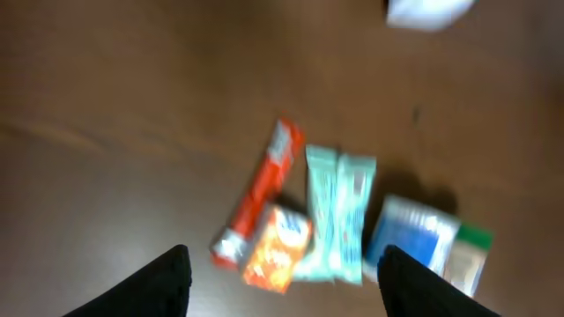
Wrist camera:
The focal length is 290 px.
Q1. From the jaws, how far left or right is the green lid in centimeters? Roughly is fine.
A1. 21 cm right

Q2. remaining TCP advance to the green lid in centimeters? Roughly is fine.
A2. about 18 cm

